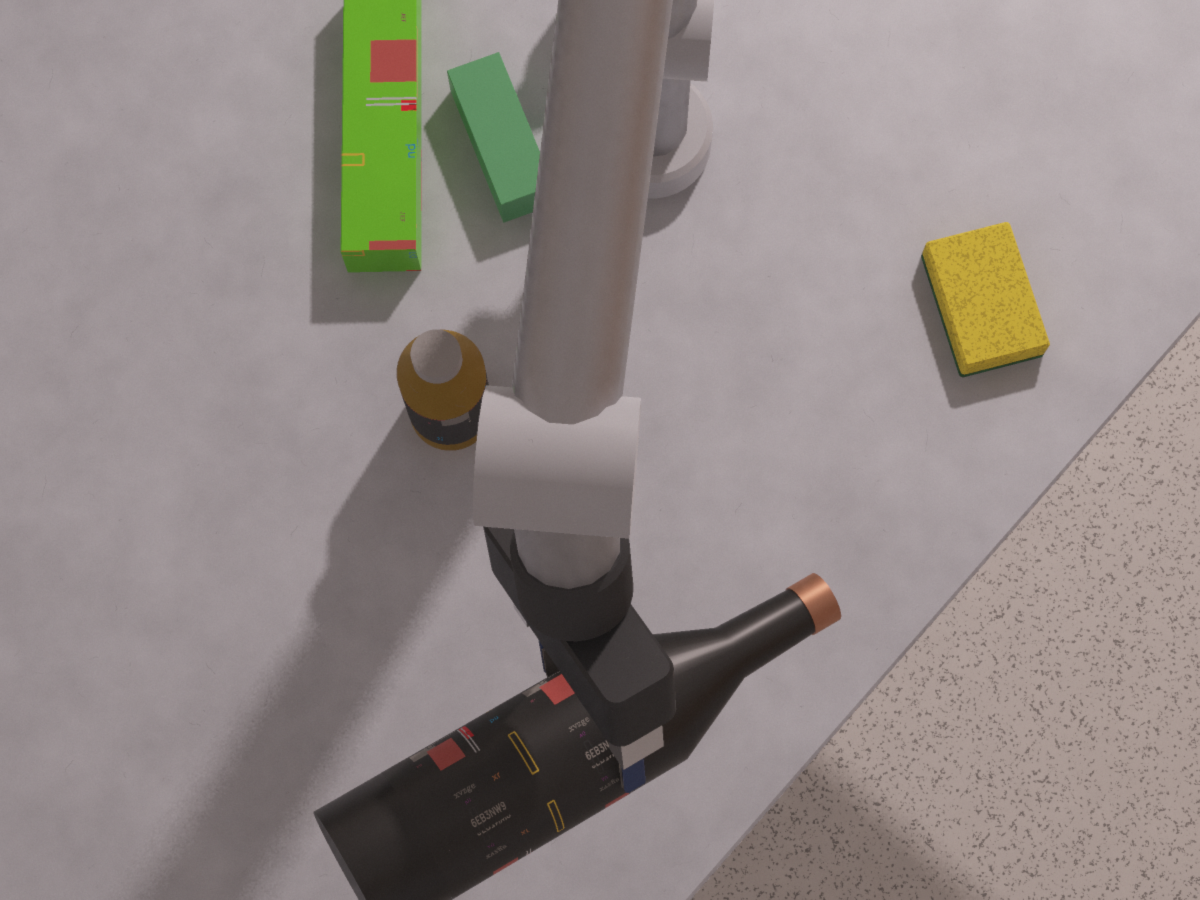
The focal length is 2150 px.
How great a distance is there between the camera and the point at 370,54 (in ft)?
4.67

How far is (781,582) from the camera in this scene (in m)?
1.37

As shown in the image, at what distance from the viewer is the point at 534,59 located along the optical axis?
1.47 metres

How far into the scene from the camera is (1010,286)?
139.5cm

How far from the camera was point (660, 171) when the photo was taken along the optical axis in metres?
1.41

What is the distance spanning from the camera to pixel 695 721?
3.741ft

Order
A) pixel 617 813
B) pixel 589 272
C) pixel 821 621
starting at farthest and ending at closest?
pixel 617 813
pixel 821 621
pixel 589 272

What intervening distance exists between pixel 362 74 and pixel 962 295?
420mm

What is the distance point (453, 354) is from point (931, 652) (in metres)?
0.95

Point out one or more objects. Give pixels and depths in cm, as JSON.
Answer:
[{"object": "bottle", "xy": [541, 763], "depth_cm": 111.0}, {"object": "sponge", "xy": [984, 299], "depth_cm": 139.3}]

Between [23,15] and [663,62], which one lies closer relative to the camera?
[663,62]

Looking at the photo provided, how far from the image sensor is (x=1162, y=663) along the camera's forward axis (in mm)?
2096

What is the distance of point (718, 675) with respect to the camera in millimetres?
1151

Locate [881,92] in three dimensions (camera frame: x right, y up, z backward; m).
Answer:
(0.191, 0.242, -1.457)

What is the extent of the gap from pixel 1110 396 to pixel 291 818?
590 millimetres

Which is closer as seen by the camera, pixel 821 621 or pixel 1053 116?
pixel 821 621

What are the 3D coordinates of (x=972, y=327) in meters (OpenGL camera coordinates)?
(0.241, 0.079, -1.388)

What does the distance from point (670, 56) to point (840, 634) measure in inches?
14.94
